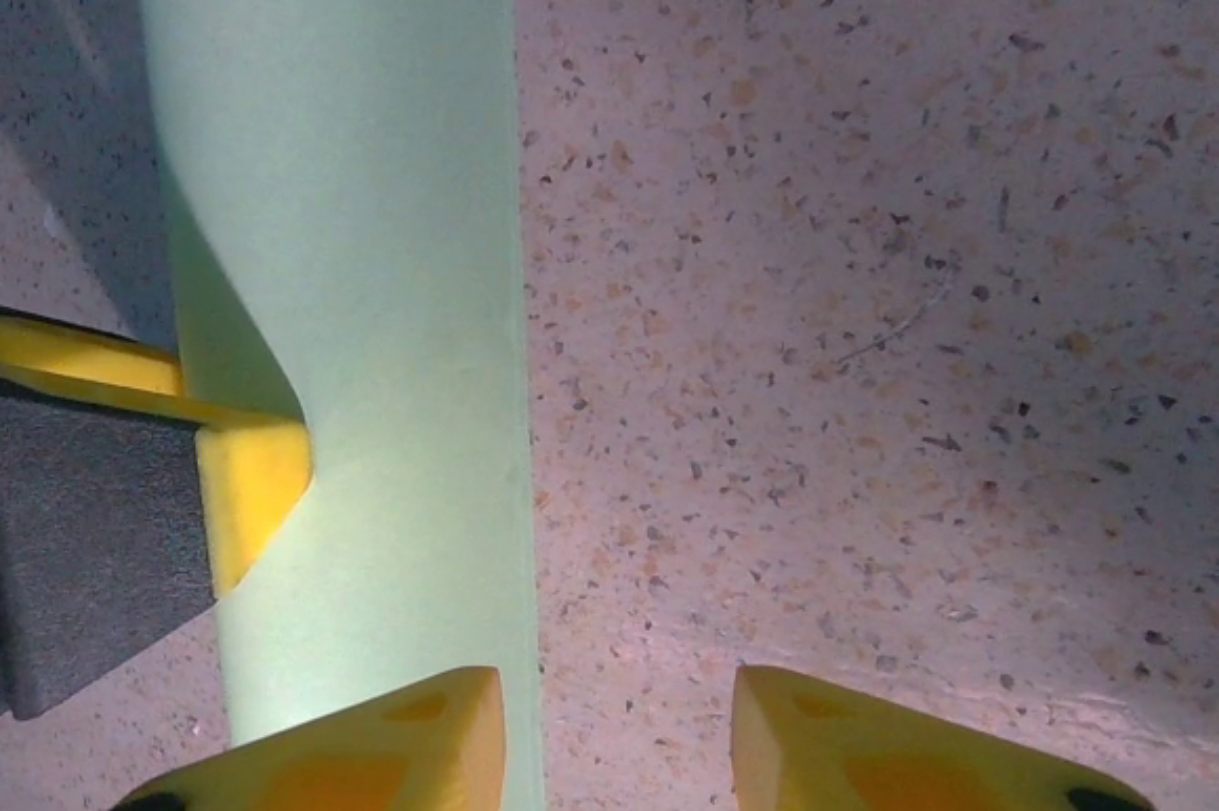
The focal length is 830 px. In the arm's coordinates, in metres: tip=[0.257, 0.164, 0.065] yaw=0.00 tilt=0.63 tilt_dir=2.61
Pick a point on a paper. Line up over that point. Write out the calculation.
Paper: pixel (337, 106)
Going straight down, the gripper lands at: (790, 562)
Gap right in the picture ≈ -0.103 m
Gap up in the picture ≈ 0.086 m
Picture right, in the arm's axes = (cos(yaw), sin(yaw)) = (cos(0.00), sin(0.00)) = (1.000, 0.000)
Picture up, in the arm's axes = (-sin(yaw), cos(yaw)) = (0.000, 1.000)
Move = gap right · picture right + gap up · picture up = -0.103 · (1.000, 0.000) + 0.086 · (0.000, 1.000) = (-0.103, 0.086) m
Goal = tip + move = (0.257, 0.164) + (-0.103, 0.086) = (0.154, 0.250) m
Distance to move = √((-0.103)² + 0.086²) = 0.134 m
Lined up already (within 0.02 m)? 0.134 ≥ 0.02, so no
